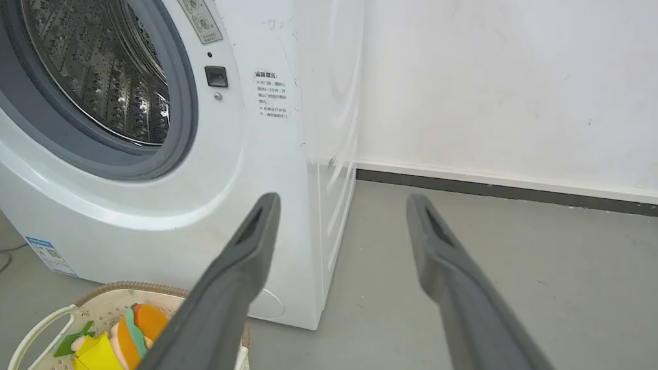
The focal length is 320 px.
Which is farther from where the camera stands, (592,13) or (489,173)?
(489,173)

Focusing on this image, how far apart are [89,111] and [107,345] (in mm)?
388

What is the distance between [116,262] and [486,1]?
0.912 meters

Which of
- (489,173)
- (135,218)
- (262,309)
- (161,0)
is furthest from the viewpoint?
(489,173)

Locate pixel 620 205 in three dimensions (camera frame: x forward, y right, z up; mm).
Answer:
(837, 803, -56)

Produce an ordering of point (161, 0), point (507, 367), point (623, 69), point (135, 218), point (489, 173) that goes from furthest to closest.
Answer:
point (489, 173) → point (623, 69) → point (135, 218) → point (161, 0) → point (507, 367)

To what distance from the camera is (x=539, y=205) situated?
2.901 ft

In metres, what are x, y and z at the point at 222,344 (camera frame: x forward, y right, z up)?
(0.065, -0.022, -0.032)

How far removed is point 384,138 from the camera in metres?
0.898

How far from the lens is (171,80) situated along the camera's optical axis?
1.169 ft

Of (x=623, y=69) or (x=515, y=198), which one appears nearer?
(x=623, y=69)

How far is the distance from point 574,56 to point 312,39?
0.674 m

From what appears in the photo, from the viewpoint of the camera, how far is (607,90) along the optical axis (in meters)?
0.698

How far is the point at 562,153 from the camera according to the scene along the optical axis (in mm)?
804

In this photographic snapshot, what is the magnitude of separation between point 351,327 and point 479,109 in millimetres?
602

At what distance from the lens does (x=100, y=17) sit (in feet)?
1.847

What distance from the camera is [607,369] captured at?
54.0 centimetres

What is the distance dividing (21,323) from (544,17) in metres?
1.266

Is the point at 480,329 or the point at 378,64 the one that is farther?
the point at 378,64

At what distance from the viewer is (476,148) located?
0.848 m

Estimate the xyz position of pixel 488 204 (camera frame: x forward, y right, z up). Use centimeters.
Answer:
(89.6, 45.5, -5.5)

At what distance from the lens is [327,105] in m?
0.440

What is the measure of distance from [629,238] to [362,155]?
0.736 metres
